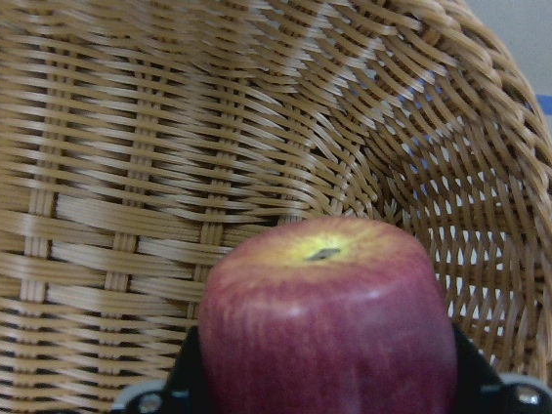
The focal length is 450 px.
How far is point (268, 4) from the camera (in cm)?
16.5
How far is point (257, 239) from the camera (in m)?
0.150
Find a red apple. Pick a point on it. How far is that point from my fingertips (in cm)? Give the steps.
Where the fingertips would meet: pixel (321, 344), depth ≈ 16.0 cm
Red apple: pixel (323, 318), depth ≈ 11.7 cm
Ahead = object depth - fingertip depth = 11.7 - 16.0 = -4.3 cm
Right of the fingertips ≈ -0.3 cm
Down from the fingertips ≈ -2.2 cm
Total distance = √(ahead² + right² + down²) = √((-4.3)² + (-0.3)² + (-2.2)²) = 4.8 cm
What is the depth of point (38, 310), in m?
0.179
